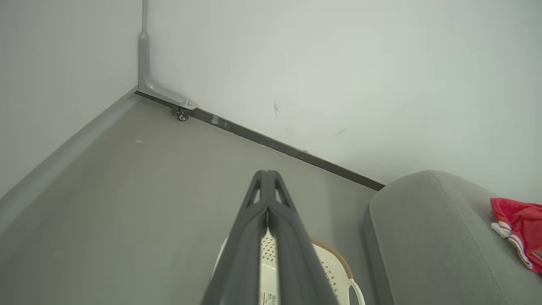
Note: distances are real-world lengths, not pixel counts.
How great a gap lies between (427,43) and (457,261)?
1.879 ft

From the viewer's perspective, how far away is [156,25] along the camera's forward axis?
614mm

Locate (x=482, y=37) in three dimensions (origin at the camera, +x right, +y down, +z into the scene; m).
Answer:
(0.586, -0.350, 0.519)

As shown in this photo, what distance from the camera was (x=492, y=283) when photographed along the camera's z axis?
1.168ft

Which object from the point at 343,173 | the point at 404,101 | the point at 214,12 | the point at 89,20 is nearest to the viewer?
the point at 89,20

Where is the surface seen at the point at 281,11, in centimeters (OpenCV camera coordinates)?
(3.0, -43.1, 56.2)

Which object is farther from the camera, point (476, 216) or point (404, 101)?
point (404, 101)

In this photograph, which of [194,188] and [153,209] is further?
[194,188]

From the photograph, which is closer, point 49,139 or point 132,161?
point 49,139

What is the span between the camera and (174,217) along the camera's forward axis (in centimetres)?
54.7

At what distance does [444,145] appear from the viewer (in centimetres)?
77.1

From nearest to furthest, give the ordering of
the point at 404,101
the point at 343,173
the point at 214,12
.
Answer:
the point at 214,12 < the point at 404,101 < the point at 343,173

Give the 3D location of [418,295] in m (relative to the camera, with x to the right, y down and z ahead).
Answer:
(0.336, 0.300, 0.446)

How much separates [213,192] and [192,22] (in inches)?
20.73

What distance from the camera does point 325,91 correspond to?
2.291 ft

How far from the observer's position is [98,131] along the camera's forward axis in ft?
1.964

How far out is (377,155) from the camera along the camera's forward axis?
0.849 m

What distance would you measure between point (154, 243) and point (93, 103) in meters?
0.399

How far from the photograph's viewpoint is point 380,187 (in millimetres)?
966

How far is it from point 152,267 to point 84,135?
41.7cm

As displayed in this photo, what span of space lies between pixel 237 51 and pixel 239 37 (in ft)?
0.145

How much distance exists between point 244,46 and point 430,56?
0.562 metres

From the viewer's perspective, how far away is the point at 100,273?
408 millimetres
